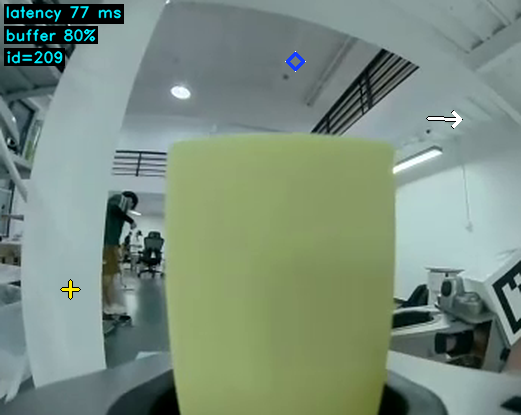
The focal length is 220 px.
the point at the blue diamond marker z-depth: 539 centimetres
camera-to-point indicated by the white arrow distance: 214 centimetres
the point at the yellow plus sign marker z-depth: 63 centimetres
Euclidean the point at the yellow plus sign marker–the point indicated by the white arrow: 376 centimetres
